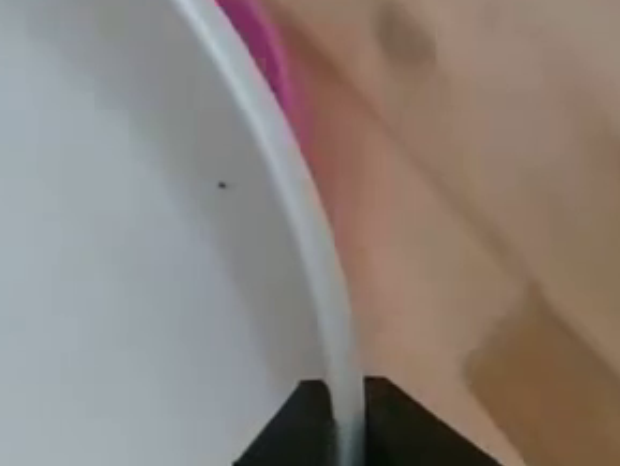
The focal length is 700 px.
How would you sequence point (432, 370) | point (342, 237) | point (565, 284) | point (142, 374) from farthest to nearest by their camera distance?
point (342, 237), point (432, 370), point (565, 284), point (142, 374)

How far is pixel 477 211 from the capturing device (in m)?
0.235

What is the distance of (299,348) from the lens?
0.112 m

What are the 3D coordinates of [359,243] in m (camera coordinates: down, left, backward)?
(0.005, -0.019, -0.270)

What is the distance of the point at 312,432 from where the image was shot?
0.271ft

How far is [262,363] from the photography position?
0.119 meters

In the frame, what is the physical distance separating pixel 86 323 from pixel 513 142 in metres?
0.149

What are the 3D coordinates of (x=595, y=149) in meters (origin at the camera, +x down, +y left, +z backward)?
(-0.024, -0.083, -0.210)

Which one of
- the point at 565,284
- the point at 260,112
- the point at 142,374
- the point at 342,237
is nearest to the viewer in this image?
the point at 260,112

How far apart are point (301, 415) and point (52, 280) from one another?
0.252ft

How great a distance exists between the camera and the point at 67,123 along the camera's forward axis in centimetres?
13.0

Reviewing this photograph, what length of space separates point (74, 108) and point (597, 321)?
15.5 cm

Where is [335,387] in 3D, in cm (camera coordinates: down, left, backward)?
(2.1, -0.3, -9.3)

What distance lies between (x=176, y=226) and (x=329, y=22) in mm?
190

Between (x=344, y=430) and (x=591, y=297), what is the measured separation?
0.463ft

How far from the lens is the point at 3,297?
14.9cm

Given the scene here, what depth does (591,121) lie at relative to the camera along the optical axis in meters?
0.212

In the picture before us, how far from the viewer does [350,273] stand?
271mm

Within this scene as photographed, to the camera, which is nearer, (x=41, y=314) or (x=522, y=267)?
(x=41, y=314)

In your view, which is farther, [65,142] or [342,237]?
[342,237]

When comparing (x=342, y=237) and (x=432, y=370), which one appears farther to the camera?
(x=342, y=237)

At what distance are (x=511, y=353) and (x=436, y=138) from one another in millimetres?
79

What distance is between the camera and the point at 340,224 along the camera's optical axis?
0.277 meters
